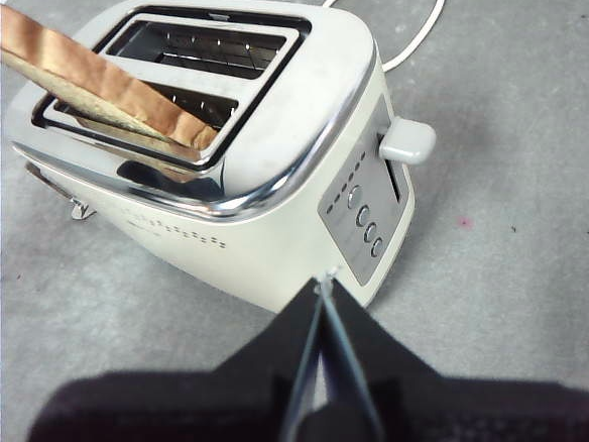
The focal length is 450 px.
Q: Could you estimate how far the toaster at [299, 195] is from the fingertips of the gripper? Tell me briefly.
A: 89mm.
Q: The white lever at [408, 141] within 70mm of the fingers' ends? True or false?
A: false
Q: How far forward until the jaws are level with the bread at [86, 81]? Tell me briefly.
A: 92mm or so.
Q: Which way is the button at [364, 214], left or right of the gripper jaws? Tell me briefly.
A: Pretty sure it's right.
